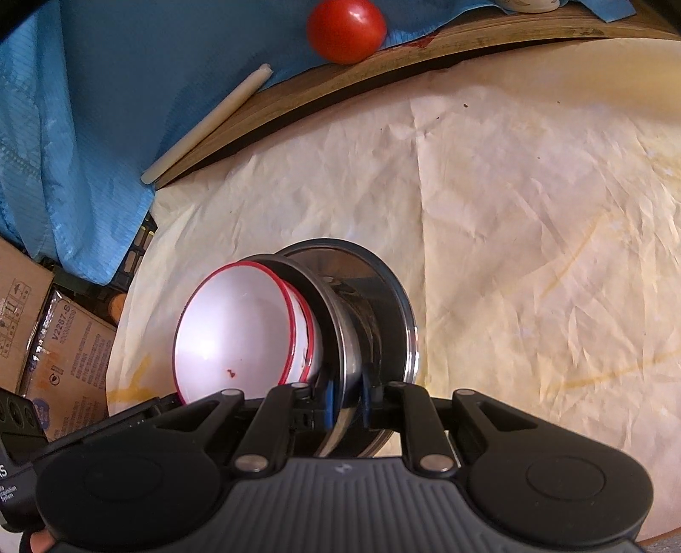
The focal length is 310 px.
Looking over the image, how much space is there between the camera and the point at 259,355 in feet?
0.449

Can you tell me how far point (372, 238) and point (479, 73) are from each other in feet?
0.625

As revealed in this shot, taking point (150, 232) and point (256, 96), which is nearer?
point (256, 96)

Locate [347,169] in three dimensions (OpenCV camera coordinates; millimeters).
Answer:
(3, -112, 271)

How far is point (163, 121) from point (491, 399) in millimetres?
437

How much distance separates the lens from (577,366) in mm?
133

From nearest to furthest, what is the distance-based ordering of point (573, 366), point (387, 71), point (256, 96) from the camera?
point (573, 366)
point (387, 71)
point (256, 96)

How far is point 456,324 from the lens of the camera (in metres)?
0.178

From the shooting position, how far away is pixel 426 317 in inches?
7.43

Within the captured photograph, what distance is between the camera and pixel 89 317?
0.327 meters

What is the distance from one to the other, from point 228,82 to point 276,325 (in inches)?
12.94

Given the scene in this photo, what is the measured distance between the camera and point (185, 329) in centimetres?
14.9

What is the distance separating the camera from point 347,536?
37 mm

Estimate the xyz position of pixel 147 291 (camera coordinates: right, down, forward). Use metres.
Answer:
(-0.259, -0.003, 0.356)

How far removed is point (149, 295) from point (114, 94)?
0.270 meters

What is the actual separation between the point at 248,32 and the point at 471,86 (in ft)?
0.775

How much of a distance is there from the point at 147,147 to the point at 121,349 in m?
0.268

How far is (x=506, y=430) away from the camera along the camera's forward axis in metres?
0.067

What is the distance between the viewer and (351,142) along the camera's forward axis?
10.98 inches

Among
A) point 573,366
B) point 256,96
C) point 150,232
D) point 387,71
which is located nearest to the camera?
point 573,366

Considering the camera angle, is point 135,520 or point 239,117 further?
point 239,117

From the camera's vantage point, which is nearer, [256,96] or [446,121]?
[446,121]

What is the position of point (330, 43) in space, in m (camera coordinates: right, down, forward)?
(-0.011, -0.207, 0.200)
